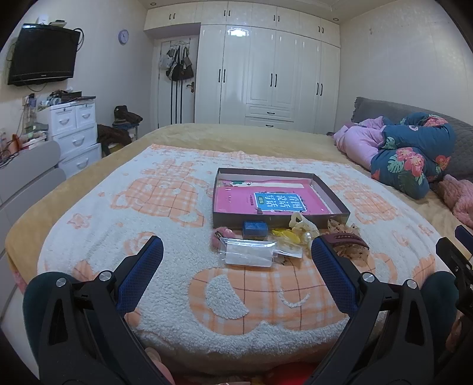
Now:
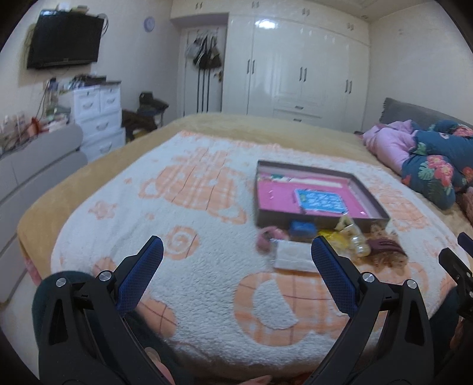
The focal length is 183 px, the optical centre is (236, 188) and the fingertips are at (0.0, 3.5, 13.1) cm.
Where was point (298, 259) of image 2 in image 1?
[249, 256]
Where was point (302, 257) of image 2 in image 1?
[253, 253]
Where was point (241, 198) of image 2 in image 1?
[201, 204]
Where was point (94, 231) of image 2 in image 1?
[72, 239]
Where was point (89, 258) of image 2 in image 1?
[69, 262]
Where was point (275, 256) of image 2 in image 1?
[226, 253]
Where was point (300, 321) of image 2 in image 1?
[250, 311]
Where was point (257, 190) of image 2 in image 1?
[216, 196]
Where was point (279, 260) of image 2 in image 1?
[230, 257]
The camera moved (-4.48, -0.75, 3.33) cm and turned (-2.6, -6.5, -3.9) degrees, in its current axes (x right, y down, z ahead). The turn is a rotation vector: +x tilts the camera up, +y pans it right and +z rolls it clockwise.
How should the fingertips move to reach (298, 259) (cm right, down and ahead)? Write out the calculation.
In image 1: (249, 256)
Lens distortion: too large to triangulate
Estimated depth: about 22.4 cm
Right of the camera: about 8.5 cm
Down from the camera: about 9.6 cm
From the fingertips = (right, down, depth) - fingertips = (8.5, 9.6, 22.4) - (0.0, 3.5, 13.1) = (8.5, 6.1, 9.3) cm
Between the fingers? no
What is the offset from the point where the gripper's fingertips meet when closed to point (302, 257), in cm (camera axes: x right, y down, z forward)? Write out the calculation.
In image 1: (253, 253)
Lens distortion: too large to triangulate
Estimated depth: about 22.5 cm
Right of the camera: about 9.1 cm
Down from the camera: about 9.4 cm
From the fingertips = (right, down, depth) - fingertips = (9.1, 9.4, 22.5) - (0.0, 3.5, 13.1) = (9.1, 5.9, 9.4) cm
Between the fingers? no
